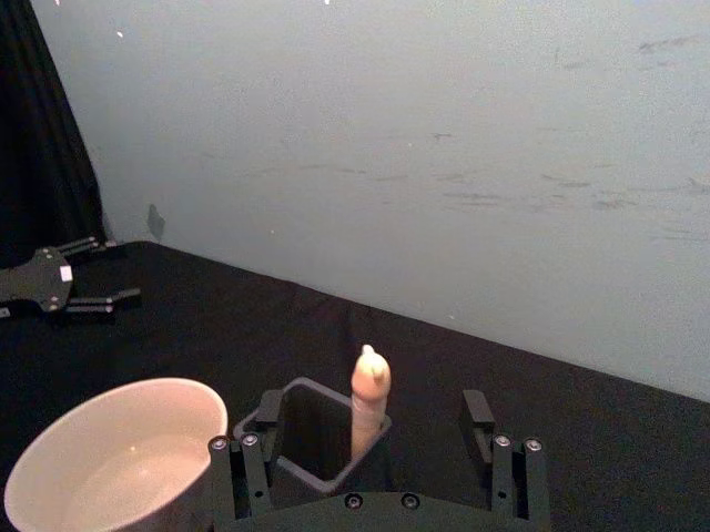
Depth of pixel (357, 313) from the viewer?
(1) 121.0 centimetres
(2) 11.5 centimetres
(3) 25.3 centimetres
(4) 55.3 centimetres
(4) 55.3 centimetres
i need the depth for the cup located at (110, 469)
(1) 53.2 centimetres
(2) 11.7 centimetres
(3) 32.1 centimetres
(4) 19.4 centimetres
(3) 32.1 centimetres
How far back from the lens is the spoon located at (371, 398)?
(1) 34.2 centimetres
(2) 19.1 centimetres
(2) 19.1 centimetres
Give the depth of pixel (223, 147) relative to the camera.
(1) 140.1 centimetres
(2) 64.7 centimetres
(2) 64.7 centimetres
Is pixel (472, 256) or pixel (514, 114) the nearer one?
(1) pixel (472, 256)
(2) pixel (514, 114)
(2) pixel (514, 114)
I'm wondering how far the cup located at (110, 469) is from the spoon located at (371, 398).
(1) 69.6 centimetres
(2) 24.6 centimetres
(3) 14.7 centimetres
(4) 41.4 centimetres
(2) 24.6 centimetres
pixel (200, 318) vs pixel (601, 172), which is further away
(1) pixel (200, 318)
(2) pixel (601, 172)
(1) pixel (200, 318)
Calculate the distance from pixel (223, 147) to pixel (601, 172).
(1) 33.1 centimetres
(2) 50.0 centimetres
(2) 50.0 centimetres
